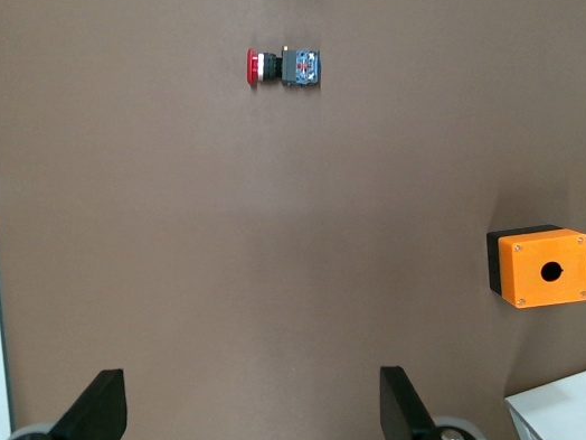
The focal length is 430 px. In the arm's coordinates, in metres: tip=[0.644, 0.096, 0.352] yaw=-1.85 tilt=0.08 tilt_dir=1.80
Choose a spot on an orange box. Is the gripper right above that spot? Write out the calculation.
Orange box: pixel (544, 267)
Going straight down, the gripper lands at: (288, 222)
Error right in the picture ~ 0.275 m
Error up in the picture ~ -0.042 m
Picture right, in the arm's axes = (cos(yaw), sin(yaw)) = (cos(-1.85), sin(-1.85)) = (-0.276, -0.961)
Picture up, in the arm's axes = (-sin(yaw), cos(yaw)) = (0.961, -0.276)
Move = error right * picture right + error up * picture up = 0.275 * (-0.276, -0.961) + (-0.042) * (0.961, -0.276) = (-0.116, -0.253) m
New position = tip + move = (0.644, 0.096) + (-0.116, -0.253) = (0.528, -0.157) m
Length of the move = sqrt((-0.116)**2 + (-0.253)**2) = 0.278 m
Lined up (within 0.02 m)? 0.278 >= 0.02, so no
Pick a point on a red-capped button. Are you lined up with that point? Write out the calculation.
Red-capped button: pixel (284, 67)
Going straight down, the gripper lands at: (288, 222)
Error right in the picture ~ -0.002 m
Error up in the picture ~ 0.171 m
Picture right, in the arm's axes = (cos(yaw), sin(yaw)) = (cos(-1.85), sin(-1.85)) = (-0.276, -0.961)
Picture up, in the arm's axes = (-sin(yaw), cos(yaw)) = (0.961, -0.276)
Move = error right * picture right + error up * picture up = -0.002 * (-0.276, -0.961) + 0.171 * (0.961, -0.276) = (0.165, -0.045) m
New position = tip + move = (0.644, 0.096) + (0.165, -0.045) = (0.809, 0.051) m
Length of the move = sqrt(0.165**2 + (-0.045)**2) = 0.171 m
Lined up (within 0.02 m)? 0.171 >= 0.02, so no
